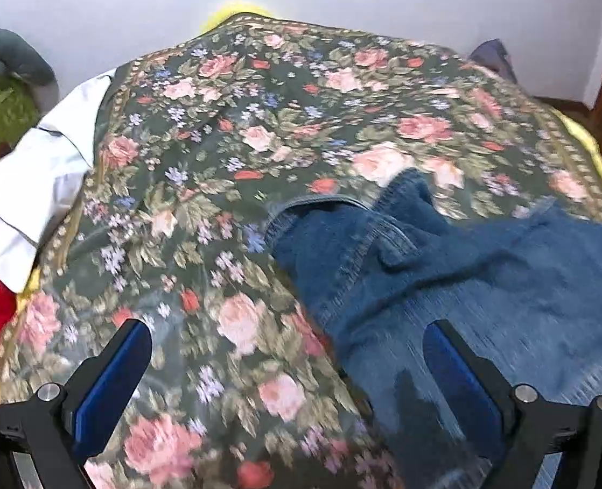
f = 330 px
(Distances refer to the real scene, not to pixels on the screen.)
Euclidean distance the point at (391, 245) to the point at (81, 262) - 0.270 meters
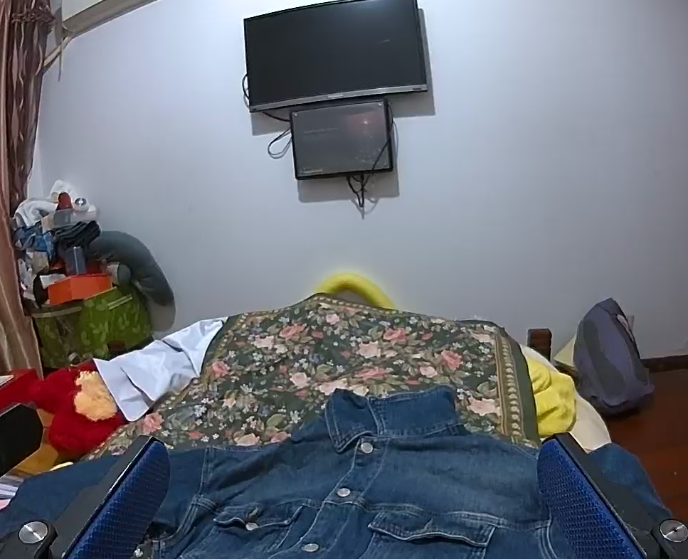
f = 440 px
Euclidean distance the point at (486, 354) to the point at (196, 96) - 1.686 meters
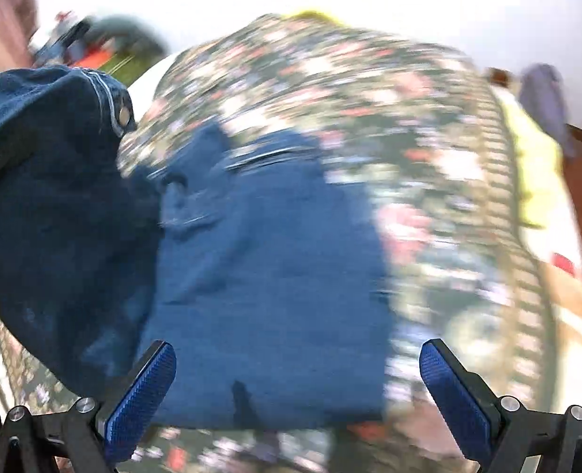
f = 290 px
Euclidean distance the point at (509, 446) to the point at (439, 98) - 0.433 meters
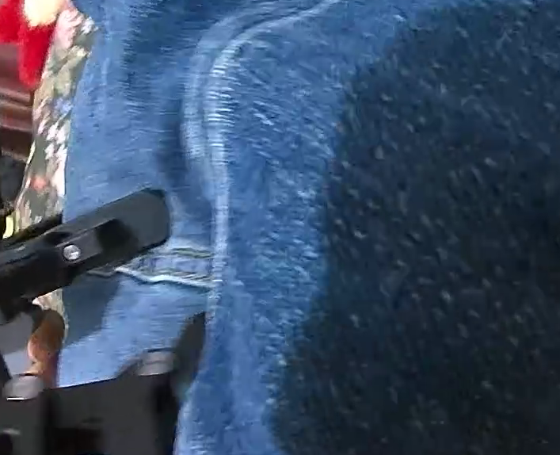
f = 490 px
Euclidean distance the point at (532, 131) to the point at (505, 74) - 0.009 meters
